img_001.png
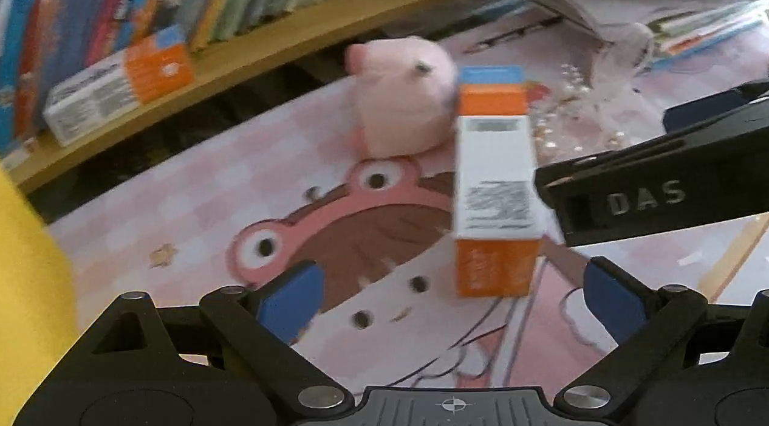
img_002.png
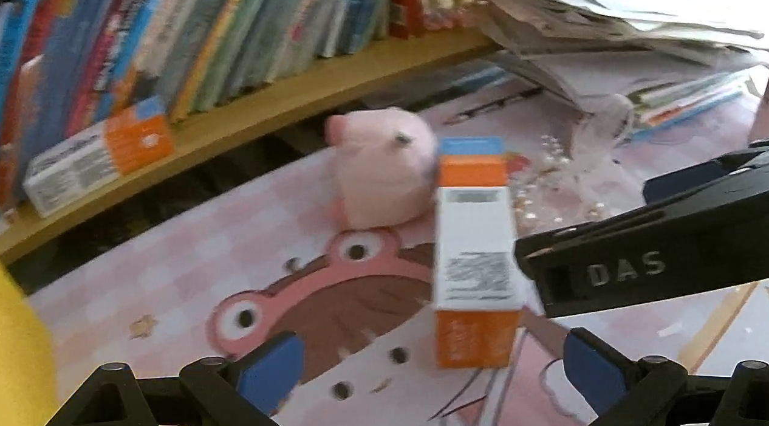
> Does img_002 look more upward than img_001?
yes
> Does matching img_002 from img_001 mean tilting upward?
yes
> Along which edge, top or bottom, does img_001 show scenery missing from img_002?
bottom
